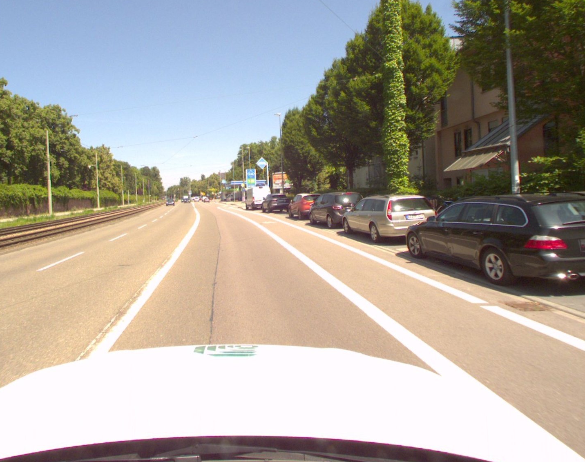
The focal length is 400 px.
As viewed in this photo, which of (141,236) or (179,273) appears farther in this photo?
(141,236)

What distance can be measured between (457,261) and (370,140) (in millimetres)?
14008

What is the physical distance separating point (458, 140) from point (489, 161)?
34.2ft

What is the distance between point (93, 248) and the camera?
1194cm

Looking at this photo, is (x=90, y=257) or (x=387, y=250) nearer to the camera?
(x=90, y=257)

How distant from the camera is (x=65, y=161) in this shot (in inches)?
2209

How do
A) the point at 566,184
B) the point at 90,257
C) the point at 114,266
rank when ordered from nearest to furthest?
the point at 114,266 → the point at 90,257 → the point at 566,184

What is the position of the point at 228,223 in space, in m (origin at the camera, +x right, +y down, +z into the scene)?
(-3.70, -0.40, 21.91)

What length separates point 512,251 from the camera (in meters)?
7.16

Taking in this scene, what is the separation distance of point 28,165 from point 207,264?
50391 millimetres

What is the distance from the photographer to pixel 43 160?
46.3 metres

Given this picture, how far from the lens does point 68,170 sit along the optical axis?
57379 mm

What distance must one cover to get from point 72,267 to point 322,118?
878 inches

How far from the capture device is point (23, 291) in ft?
20.2

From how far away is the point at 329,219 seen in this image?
18.6 m

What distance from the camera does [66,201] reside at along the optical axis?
50.2 meters

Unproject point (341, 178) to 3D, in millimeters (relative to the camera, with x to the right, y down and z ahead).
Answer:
(7735, -8946, 69694)

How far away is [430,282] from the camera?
25.8 feet

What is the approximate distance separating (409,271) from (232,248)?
15.9 feet

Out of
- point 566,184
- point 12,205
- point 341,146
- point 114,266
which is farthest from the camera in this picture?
point 12,205

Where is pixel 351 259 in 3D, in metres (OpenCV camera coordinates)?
(1.31, 0.65, 10.11)

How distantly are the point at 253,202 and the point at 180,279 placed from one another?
117ft

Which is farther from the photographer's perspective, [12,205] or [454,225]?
[12,205]
